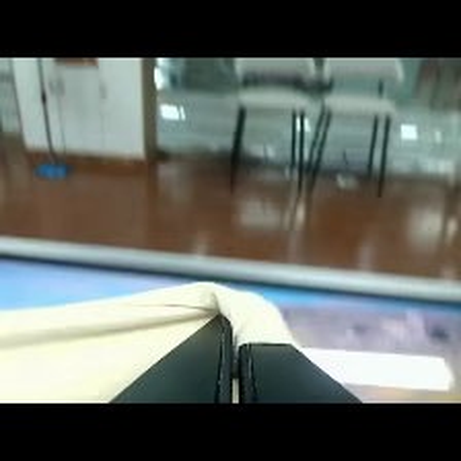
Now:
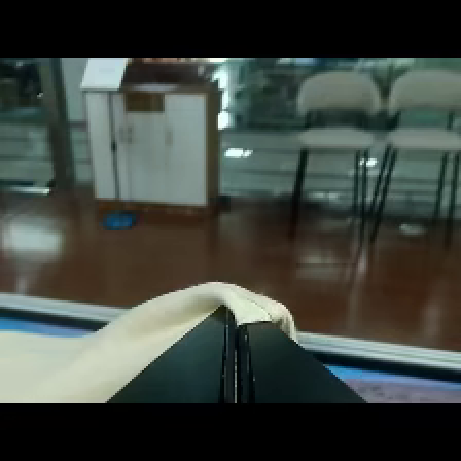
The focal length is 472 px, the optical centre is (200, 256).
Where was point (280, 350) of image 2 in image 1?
on the gripper
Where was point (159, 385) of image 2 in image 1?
on the gripper
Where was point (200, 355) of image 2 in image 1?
on the gripper
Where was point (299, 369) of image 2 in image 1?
on the gripper
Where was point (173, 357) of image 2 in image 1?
on the gripper
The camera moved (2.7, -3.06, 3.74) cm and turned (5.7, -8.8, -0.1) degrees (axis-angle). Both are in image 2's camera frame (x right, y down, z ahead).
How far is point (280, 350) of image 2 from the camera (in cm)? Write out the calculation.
In image 1: it moves with the camera, so can't triangulate
Depth by eye ≈ 13.3 cm
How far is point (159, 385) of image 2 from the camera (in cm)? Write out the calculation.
In image 1: it moves with the camera, so can't triangulate
Depth by eye ≈ 11.1 cm
